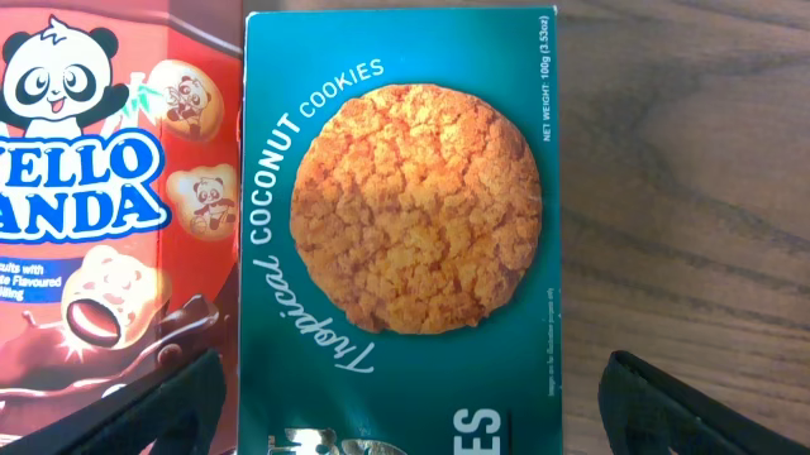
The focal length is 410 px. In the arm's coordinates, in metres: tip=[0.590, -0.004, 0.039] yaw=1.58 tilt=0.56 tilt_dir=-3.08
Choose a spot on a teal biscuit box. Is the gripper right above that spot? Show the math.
Teal biscuit box: pixel (400, 326)
Where the gripper would land: (403, 372)
Gap right in the picture ≈ -0.001 m
Gap up in the picture ≈ 0.011 m
Picture right, in the arm's axes = (cos(yaw), sin(yaw)) = (cos(1.58), sin(1.58)) = (-0.009, 1.000)
Picture up, in the arm's axes = (-sin(yaw), cos(yaw)) = (-1.000, -0.009)
Move = gap right * picture right + gap up * picture up = -0.001 * (-0.009, 1.000) + 0.011 * (-1.000, -0.009) = (-0.011, -0.001) m
Target = tip + move = (0.590, -0.004) + (-0.011, -0.001) = (0.579, -0.005) m
Distance to move = sqrt((-0.011)^2 + (-0.001)^2) = 0.011 m
Lined up (within 0.02 m)? 0.011 < 0.02, so yes
